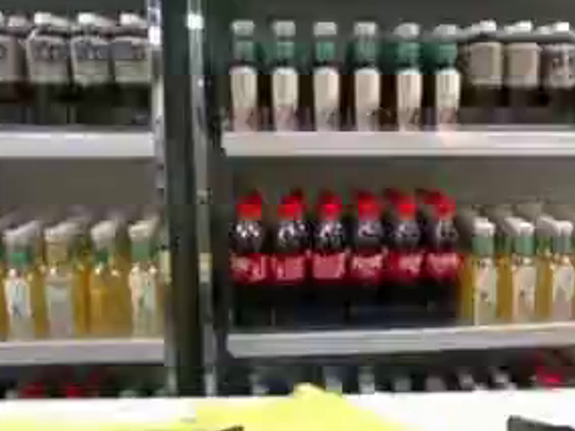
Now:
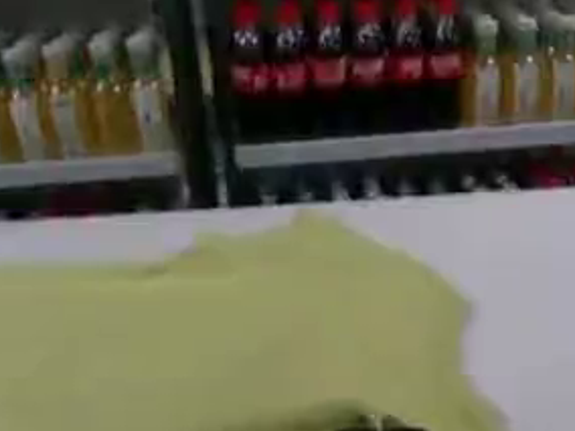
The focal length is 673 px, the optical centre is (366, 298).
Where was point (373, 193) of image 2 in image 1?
[369, 388]
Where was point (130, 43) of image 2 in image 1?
[133, 230]
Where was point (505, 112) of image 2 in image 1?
[503, 311]
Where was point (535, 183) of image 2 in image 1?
[536, 383]
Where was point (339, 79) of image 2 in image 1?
[337, 273]
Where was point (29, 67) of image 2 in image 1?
[30, 248]
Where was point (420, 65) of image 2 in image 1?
[418, 263]
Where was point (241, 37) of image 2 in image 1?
[244, 230]
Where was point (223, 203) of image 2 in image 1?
[211, 393]
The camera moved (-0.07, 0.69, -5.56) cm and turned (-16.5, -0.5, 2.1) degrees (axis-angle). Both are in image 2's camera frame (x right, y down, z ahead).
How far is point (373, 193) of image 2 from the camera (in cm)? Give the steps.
Match in image 1: (369, 388)
Lens distortion: small
Without the rotation = (369, 388) rotated by (16.5, 0.5, -2.1) degrees = (375, 193)
Parallax in x = 375 − 373 = 2 px, too small to triangulate
Estimated depth ≈ 138.2 cm
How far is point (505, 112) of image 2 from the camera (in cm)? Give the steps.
Match in image 1: (503, 311)
Lens distortion: small
Without the rotation = (503, 311) rotated by (16.5, 0.5, -2.1) degrees = (511, 107)
Parallax in x = 511 − 505 = 6 px, too small to triangulate
Estimated depth ≈ 127.9 cm
